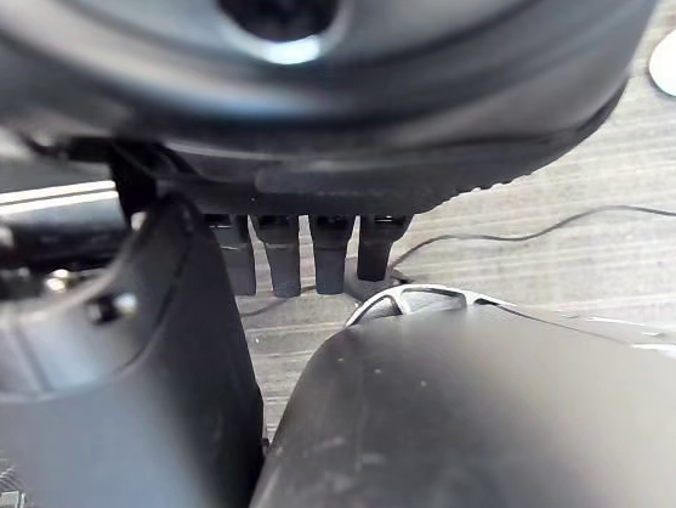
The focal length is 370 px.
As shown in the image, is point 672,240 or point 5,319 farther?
point 672,240

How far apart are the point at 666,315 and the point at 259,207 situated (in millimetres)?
796

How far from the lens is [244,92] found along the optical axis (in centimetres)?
5.1

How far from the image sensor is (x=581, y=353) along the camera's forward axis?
0.355 feet

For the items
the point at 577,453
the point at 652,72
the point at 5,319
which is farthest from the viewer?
the point at 652,72

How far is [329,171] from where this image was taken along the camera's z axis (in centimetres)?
6.7

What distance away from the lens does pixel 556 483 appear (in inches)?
2.15

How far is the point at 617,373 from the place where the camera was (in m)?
0.10

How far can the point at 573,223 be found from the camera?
25.77 inches

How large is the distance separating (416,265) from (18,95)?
26.38 inches

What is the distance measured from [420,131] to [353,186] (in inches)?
0.71

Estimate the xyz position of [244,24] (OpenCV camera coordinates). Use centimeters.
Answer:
(-1.2, -2.9, 4.6)

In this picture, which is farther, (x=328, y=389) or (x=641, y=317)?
(x=641, y=317)

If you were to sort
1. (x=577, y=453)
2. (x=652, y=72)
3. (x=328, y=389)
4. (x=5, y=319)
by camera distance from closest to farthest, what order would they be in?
(x=5, y=319) < (x=577, y=453) < (x=328, y=389) < (x=652, y=72)

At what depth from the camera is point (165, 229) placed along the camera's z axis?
0.180 feet

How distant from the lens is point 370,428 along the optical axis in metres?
0.07

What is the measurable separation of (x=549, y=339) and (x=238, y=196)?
0.10 m

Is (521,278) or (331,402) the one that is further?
(521,278)

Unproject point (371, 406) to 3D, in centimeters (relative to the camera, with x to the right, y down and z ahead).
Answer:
(0.7, 3.1, 7.4)

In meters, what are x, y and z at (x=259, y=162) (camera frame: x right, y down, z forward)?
(-0.013, -0.015, 0.061)

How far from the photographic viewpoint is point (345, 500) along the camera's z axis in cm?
5.4

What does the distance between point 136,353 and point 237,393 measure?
2.4 cm
